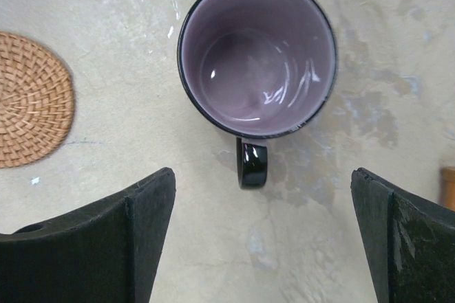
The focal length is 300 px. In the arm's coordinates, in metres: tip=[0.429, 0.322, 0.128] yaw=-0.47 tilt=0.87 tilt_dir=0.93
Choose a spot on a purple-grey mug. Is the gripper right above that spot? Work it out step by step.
Purple-grey mug: at (257, 43)
Going straight down, the gripper lands at: (252, 165)
Error right in the image ≈ 0.015 m
Error up in the image ≈ 0.093 m
Image right, in the arm's axes = (cos(yaw), sin(yaw)) = (cos(-0.47), sin(-0.47)) = (0.892, -0.453)
Image up, in the arm's axes = (-sin(yaw), cos(yaw)) = (0.453, 0.892)
Move = error right × image right + error up × image up = 0.015 × (0.892, -0.453) + 0.093 × (0.453, 0.892) = (0.056, 0.076) m
Target = tip + move = (0.429, 0.322) + (0.056, 0.076) = (0.485, 0.398) m
Length of the move = √(0.056² + 0.076²) = 0.094 m
Lined up (within 0.02 m)? 0.094 ≥ 0.02, so no
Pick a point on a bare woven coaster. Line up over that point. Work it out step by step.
Bare woven coaster: at (20, 84)
Going straight down, the gripper lands at: (252, 165)
Error right in the image ≈ -0.160 m
Error up in the image ≈ 0.054 m
Image right, in the arm's axes = (cos(yaw), sin(yaw)) = (cos(-0.47), sin(-0.47)) = (0.892, -0.453)
Image up, in the arm's axes = (-sin(yaw), cos(yaw)) = (0.453, 0.892)
Move = error right × image right + error up × image up = -0.160 × (0.892, -0.453) + 0.054 × (0.453, 0.892) = (-0.118, 0.121) m
Target = tip + move = (0.429, 0.322) + (-0.118, 0.121) = (0.311, 0.443) m
Length of the move = √((-0.118)² + 0.121²) = 0.169 m
Lined up already (within 0.02 m)? 0.169 ≥ 0.02, so no
